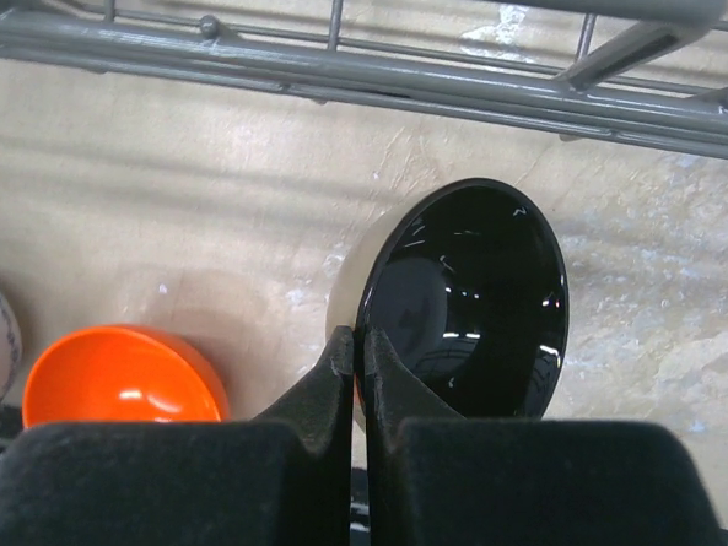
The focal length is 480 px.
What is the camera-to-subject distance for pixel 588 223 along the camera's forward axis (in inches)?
9.94

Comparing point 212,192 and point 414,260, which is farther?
point 212,192

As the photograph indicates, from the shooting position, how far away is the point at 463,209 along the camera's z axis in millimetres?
183

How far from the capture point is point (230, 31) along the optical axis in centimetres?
10.7

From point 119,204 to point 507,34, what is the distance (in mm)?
231

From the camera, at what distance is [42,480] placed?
0.03m

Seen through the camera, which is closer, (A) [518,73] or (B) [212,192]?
(A) [518,73]

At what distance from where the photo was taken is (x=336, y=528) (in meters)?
0.07

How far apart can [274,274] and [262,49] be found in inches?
7.19

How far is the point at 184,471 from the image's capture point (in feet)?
0.11

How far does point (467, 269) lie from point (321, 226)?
95mm

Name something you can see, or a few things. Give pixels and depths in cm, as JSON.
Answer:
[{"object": "glossy black bowl", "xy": [474, 306], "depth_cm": 21.4}]

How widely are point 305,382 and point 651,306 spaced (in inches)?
9.06

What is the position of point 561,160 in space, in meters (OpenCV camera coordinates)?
(0.102, -0.058, 0.248)

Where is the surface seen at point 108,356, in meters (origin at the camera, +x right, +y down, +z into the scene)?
(-0.142, 0.046, 0.264)

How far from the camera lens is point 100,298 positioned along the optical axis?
29.6cm

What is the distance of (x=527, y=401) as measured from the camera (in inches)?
7.71
